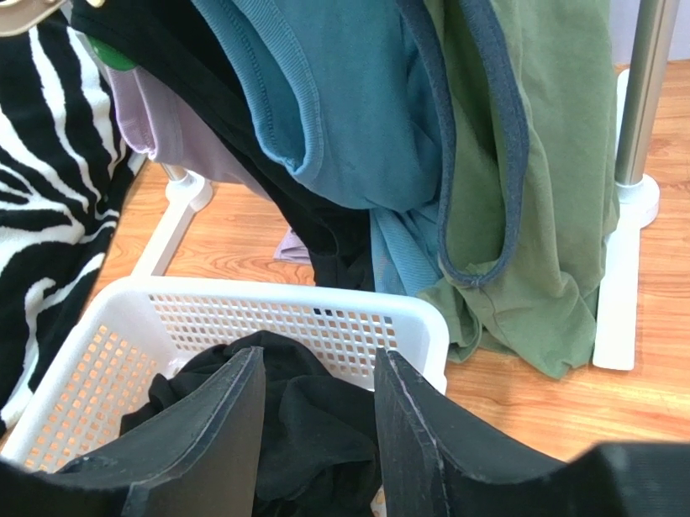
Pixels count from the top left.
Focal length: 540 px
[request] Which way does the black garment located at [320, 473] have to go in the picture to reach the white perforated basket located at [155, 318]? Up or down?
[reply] up
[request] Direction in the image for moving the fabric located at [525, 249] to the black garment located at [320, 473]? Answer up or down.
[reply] down
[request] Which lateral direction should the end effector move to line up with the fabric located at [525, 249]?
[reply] right
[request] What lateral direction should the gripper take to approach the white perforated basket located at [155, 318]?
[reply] left
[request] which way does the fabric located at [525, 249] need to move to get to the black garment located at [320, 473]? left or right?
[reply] left
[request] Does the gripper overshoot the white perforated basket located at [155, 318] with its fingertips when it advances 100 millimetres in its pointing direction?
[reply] no
